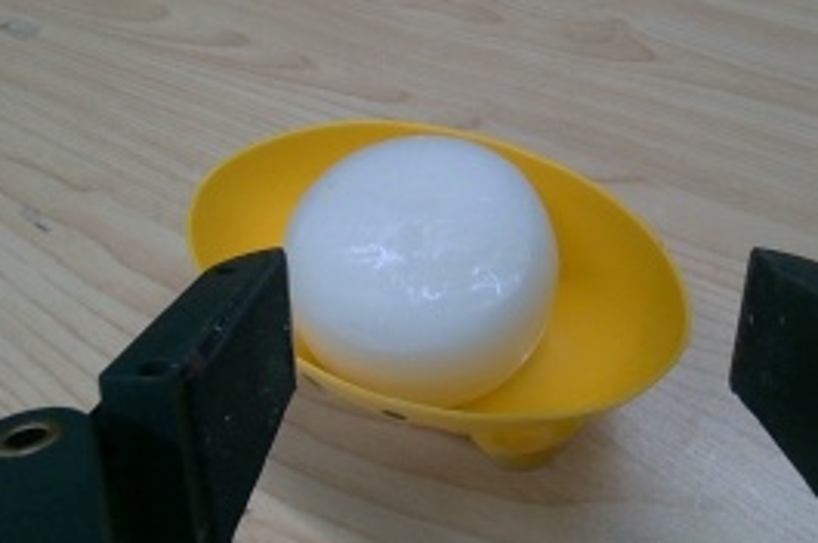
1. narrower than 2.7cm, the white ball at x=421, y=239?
no
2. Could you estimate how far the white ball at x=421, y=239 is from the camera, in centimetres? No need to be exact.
15cm
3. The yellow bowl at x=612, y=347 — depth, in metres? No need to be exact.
0.16m
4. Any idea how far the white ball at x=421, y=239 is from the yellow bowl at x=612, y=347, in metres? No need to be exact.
0.05m
